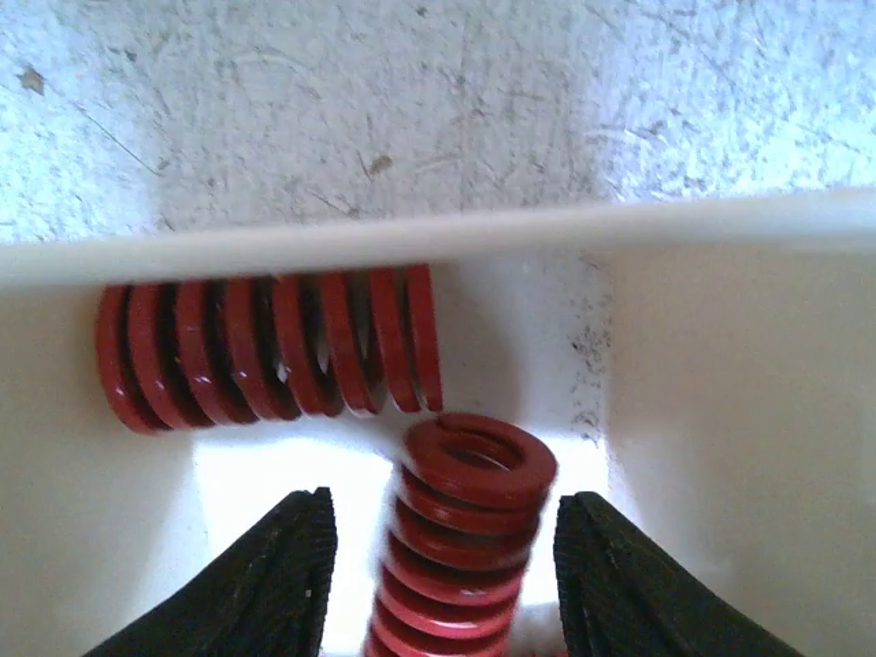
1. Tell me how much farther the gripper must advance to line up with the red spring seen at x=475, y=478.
6 millimetres
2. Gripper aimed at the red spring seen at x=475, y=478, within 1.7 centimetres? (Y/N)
Y
